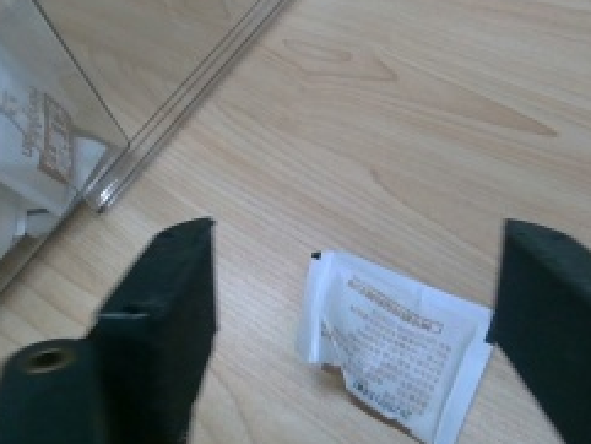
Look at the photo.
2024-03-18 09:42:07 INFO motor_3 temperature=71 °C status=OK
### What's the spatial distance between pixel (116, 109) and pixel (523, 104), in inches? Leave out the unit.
7.3

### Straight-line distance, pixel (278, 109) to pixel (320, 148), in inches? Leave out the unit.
1.2

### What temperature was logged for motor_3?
The logged temperature for motor_3 was 71 °C.

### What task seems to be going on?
The gripper seems to be about to pick up a small white packet, perhaps to put it in the clear container.

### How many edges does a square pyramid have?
Eight edges

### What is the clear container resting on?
The clear container is resting on a light wood-grain surface.

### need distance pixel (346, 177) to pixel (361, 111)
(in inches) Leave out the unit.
1.4

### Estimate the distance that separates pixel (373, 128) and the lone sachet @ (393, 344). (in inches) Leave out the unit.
3.7

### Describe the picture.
Two black gripper fingers reach toward a white printed packet on a light wood-grain surface, with a clear container holding more white items at the upper left.

